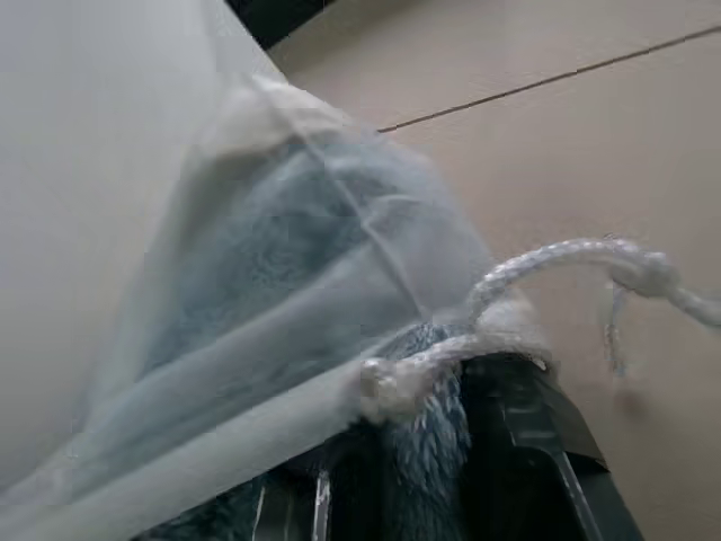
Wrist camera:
**Question:** If I'm looking through this camera, how far away is pixel (217, 418)?
**Answer:** The camera is 7.0cm from pixel (217, 418).

**Question:** If I'm looking through this camera, how far away is pixel (433, 398)?
**Answer:** The camera is 6.4cm from pixel (433, 398).

**Question:** If I'm looking through this camera, how far away is pixel (353, 214)?
**Answer:** The camera is 8.4cm from pixel (353, 214).

**Question:** If I'm looking through this camera, how far away is pixel (195, 302)?
**Answer:** The camera is 9.2cm from pixel (195, 302).

**Question:** If I'm looking through this camera, how far away is pixel (394, 405)?
**Answer:** The camera is 6.2cm from pixel (394, 405).

